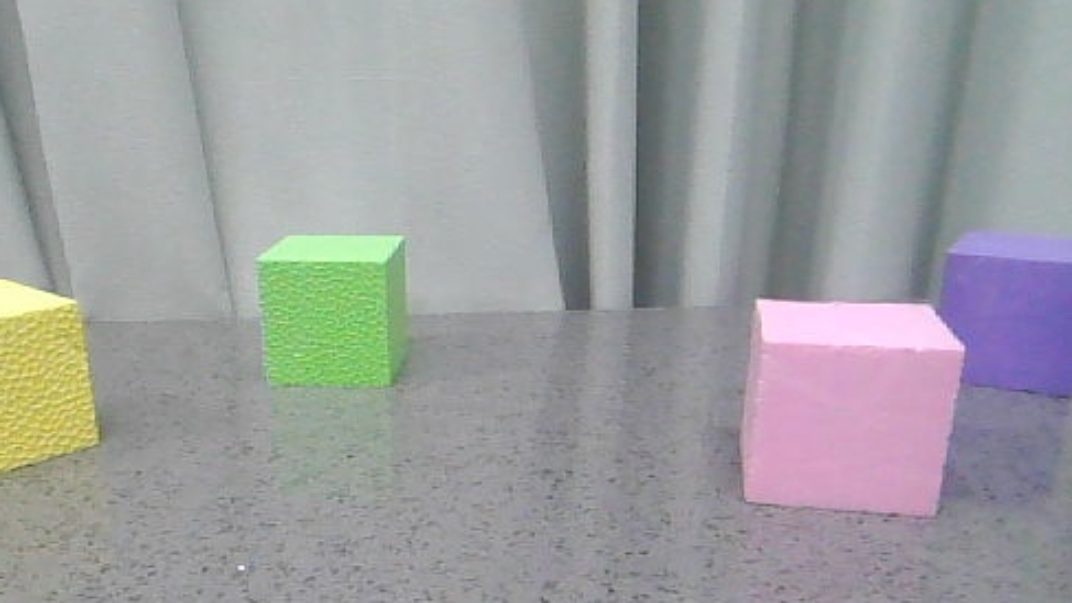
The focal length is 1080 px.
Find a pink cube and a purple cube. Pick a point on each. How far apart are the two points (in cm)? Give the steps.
Pink cube: pixel (855, 381), depth: about 35.8 cm
Purple cube: pixel (1015, 293), depth: about 47.9 cm
Offset in the image plane: about 12.4 cm
Depth offset = 47.9 - 35.8 = 12.1 cm
Straight-line distance = sqrt(offset in the image plane^2 + depth offset^2) = sqrt(12.4^2 + 12.1^2) = 17.3 cm
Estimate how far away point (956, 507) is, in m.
0.378
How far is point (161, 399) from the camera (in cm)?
49.7
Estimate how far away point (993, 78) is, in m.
0.644
